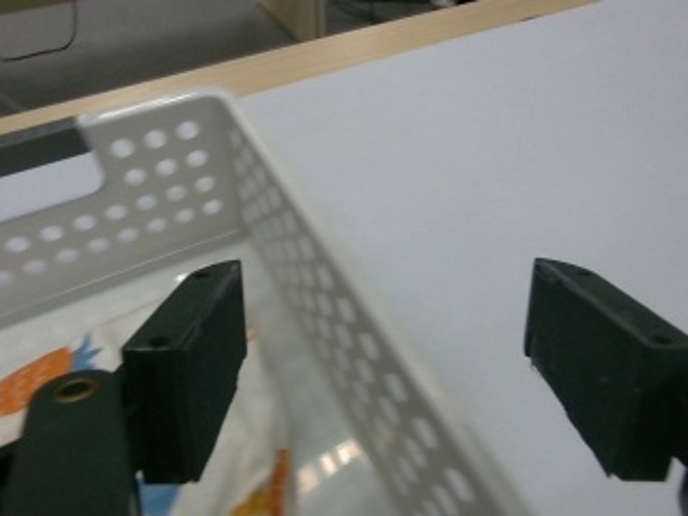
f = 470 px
Measured from the camera, the basket at (162, 203) is 23.1 centimeters away.
The image puts the point at (293, 308) at a depth of 21.9 centimeters.
In this photo, of the white table at (560, 138) and the point at (125, 244), the one closer to the camera is the point at (125, 244).
Looking at the point at (106, 400) and the point at (474, 405), the one further back is the point at (474, 405).
The range from the camera to the point at (549, 459) is 18.3 centimeters.
The point at (482, 385) is at a depth of 20.3 centimeters.
